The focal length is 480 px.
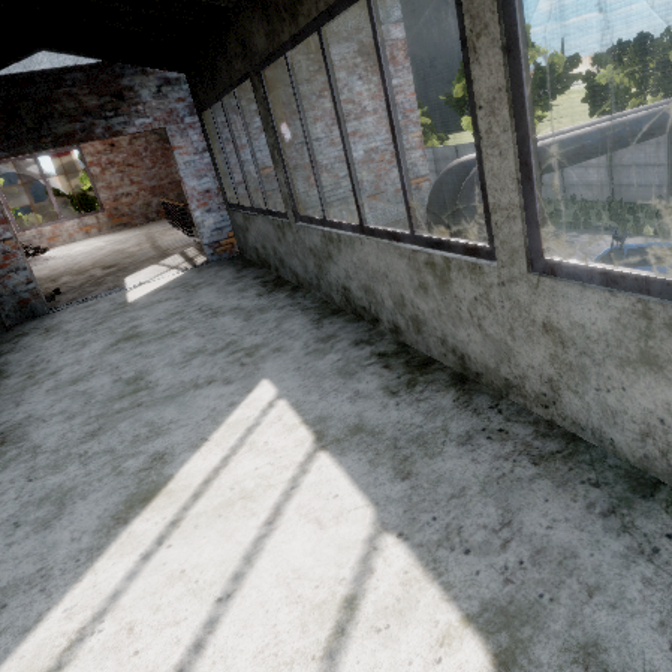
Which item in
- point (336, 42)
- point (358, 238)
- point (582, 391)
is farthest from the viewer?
point (336, 42)

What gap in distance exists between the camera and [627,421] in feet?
6.50

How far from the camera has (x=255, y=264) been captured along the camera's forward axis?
7.26m

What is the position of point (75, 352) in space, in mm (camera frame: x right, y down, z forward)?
(-2745, 135, 5360)

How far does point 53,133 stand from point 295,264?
4172 mm

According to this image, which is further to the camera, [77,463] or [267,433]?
[77,463]

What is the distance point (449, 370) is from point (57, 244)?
54.3 feet

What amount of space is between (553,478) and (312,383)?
1749mm

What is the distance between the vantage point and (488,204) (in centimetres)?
225

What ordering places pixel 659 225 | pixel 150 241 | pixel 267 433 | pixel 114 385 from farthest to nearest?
pixel 659 225
pixel 150 241
pixel 114 385
pixel 267 433

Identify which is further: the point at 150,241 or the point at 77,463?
the point at 150,241

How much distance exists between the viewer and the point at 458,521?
6.73 ft

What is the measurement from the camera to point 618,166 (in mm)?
21588

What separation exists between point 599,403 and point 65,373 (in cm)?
464

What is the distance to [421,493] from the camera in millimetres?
2248

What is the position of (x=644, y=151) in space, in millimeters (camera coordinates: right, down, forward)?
(14172, -8462, 20196)

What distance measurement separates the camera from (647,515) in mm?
1833

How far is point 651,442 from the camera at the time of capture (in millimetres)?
1913

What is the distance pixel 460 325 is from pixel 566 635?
1638 mm

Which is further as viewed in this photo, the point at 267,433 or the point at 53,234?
the point at 53,234

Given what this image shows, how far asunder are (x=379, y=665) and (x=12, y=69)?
7872mm

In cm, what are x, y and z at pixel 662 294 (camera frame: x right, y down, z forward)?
(117, -15, 163)

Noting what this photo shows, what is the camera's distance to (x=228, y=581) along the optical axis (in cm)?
211
